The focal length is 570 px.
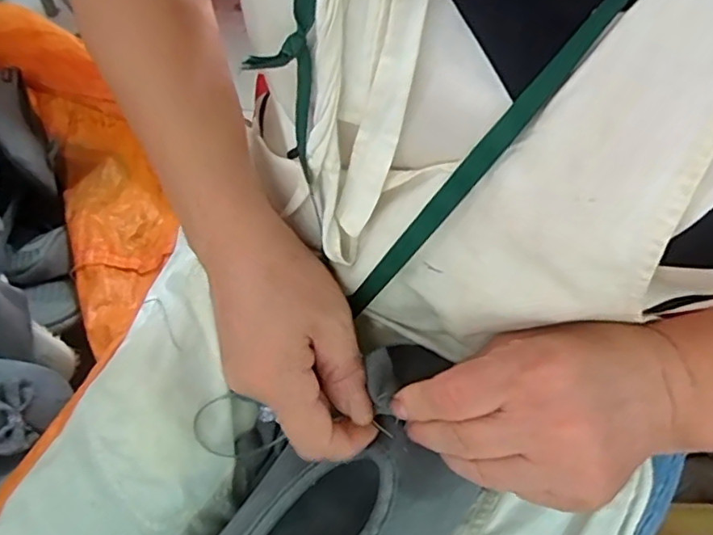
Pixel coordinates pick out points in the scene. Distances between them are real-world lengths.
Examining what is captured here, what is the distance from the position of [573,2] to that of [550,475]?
0.572 ft

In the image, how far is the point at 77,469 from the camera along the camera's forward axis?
306mm

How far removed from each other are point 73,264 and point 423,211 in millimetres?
598

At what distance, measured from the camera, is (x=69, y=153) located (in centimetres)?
83.7

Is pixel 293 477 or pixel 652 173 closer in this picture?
pixel 652 173

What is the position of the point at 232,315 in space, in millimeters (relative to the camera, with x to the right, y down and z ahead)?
(-62, 24, 278)

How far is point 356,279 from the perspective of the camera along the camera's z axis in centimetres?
29.4

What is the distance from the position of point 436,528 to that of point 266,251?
0.172m

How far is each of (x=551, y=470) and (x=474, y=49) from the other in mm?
165

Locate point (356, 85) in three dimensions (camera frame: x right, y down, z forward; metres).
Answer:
(-0.001, -0.065, 0.211)

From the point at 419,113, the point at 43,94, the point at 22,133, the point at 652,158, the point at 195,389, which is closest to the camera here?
the point at 652,158

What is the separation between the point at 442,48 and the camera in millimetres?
196

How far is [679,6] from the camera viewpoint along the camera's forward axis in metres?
0.149

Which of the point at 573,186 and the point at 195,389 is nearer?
the point at 573,186

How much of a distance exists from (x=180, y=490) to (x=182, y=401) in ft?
0.170

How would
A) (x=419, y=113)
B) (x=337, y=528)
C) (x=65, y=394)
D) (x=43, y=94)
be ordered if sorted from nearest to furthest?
(x=419, y=113), (x=337, y=528), (x=65, y=394), (x=43, y=94)

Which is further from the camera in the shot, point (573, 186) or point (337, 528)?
point (337, 528)

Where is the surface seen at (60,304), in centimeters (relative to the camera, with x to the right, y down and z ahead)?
(-36.1, 4.4, 65.4)

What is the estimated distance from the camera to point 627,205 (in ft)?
0.610

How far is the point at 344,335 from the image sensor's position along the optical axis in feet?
0.948

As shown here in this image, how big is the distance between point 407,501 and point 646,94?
0.218 meters

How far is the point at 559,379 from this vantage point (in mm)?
235

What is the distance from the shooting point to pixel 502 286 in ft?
0.811
